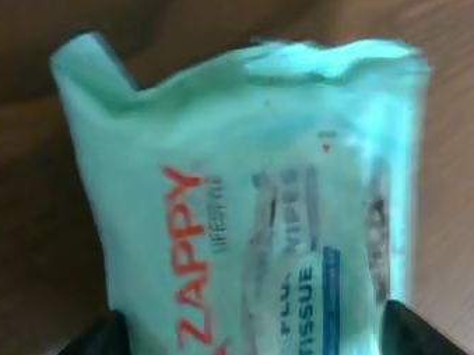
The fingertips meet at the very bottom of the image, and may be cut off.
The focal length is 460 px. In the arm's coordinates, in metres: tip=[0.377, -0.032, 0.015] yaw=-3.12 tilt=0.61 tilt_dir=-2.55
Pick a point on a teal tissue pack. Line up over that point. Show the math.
Teal tissue pack: at (246, 161)
Spot straight below the gripper: (243, 347)
Offset right in the picture: about -0.002 m
Offset up in the picture: about 0.040 m
Picture right, in the arm's axes = (cos(yaw), sin(yaw)) = (cos(-3.12), sin(-3.12)) = (-1.000, -0.022)
Picture up, in the arm's axes = (-sin(yaw), cos(yaw)) = (0.022, -1.000)
Move = offset right * picture right + offset up * picture up = -0.002 * (-1.000, -0.022) + 0.040 * (0.022, -1.000) = (0.003, -0.040) m
New position = tip + move = (0.377, -0.032) + (0.003, -0.040) = (0.380, -0.072) m
Distance to move = sqrt(0.003^2 + (-0.040)^2) = 0.040 m
Lined up before the move (within 0.02 m)? 0.040 >= 0.02, so no
